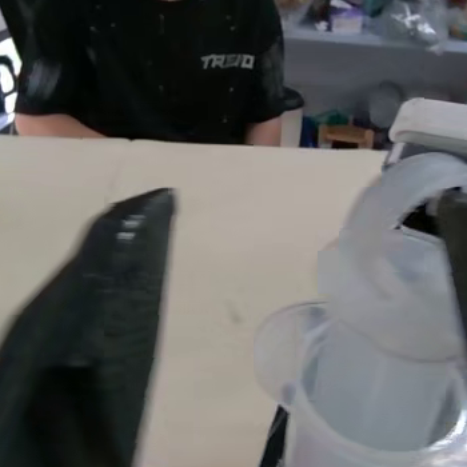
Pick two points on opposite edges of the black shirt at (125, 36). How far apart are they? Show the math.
Physical size ≈ 44.2 cm
Edges: (30, 30), (282, 46)
Size in pixels = √((282 - 30)² + (46 - 30)²) = 253 px
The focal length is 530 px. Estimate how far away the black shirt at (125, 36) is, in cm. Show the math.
Distance = focal length × physical size / size in pixels = 530 × 44.2 / 253 = 92.6 cm
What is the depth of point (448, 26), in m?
1.508
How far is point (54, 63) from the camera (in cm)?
88.2
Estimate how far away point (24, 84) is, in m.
0.891
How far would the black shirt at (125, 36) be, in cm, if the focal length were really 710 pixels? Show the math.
Distance = focal length × physical size / size in pixels = 710 × 44.2 / 253 = 124.0 cm
